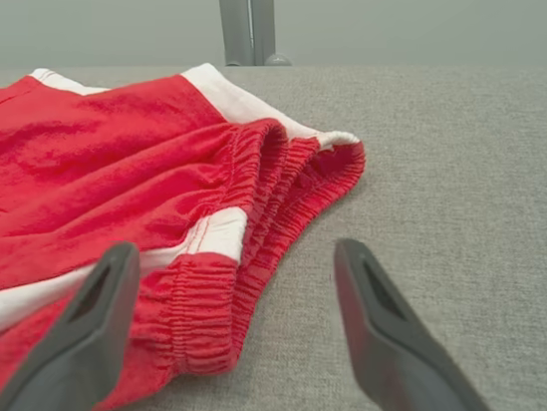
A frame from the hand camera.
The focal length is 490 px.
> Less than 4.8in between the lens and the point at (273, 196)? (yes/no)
No.
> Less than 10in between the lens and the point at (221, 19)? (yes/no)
No.
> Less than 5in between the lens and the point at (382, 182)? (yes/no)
No.
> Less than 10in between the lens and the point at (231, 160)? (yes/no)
Yes.
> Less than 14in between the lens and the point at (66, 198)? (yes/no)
Yes.
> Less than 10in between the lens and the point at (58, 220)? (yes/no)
Yes.
